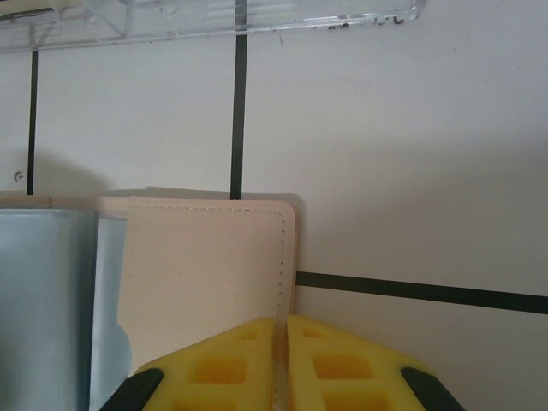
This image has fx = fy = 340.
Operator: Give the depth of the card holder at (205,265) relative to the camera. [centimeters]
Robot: 10.5 centimeters
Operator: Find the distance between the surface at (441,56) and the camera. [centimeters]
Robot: 8.4 centimeters
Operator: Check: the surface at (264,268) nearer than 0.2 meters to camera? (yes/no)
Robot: Yes
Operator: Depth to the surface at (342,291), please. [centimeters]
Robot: 9.3 centimeters
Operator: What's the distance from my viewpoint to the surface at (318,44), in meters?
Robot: 0.096 meters
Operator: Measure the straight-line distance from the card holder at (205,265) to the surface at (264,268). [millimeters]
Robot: 19 millimeters
